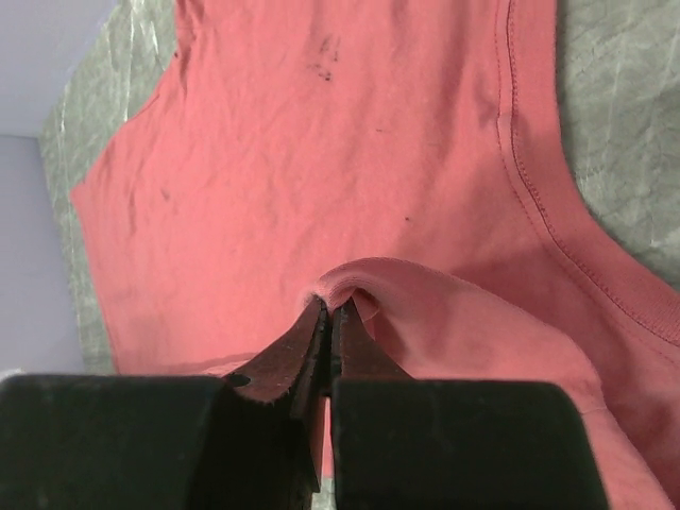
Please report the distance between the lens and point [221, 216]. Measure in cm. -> Around 36.5 cm.
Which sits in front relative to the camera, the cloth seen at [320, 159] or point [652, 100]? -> The nearer one is point [652, 100].
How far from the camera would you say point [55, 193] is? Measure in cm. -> I'd say 67.8 cm.
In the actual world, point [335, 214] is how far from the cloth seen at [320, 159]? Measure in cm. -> Estimated: 3.8 cm.
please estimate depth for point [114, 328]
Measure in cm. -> About 57.7 cm.
